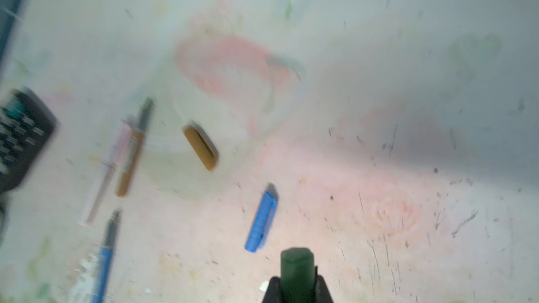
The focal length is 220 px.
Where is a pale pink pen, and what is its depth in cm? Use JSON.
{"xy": [106, 175], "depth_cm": 30.0}
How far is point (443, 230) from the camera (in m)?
0.192
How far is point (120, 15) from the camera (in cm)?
33.8
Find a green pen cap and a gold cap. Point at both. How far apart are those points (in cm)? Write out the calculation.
Green pen cap: pixel (297, 267), depth: about 7.8 cm
Gold cap: pixel (200, 147), depth: about 25.5 cm
Gap in the image plane: about 11.8 cm
Depth gap = 25.5 - 7.8 = 17.7 cm
Straight-line distance = sqrt(gap in the image plane^2 + depth gap^2) = sqrt(11.8^2 + 17.7^2) = 21.3 cm
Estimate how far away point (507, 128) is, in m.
0.191
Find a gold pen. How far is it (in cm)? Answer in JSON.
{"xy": [131, 158], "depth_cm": 28.7}
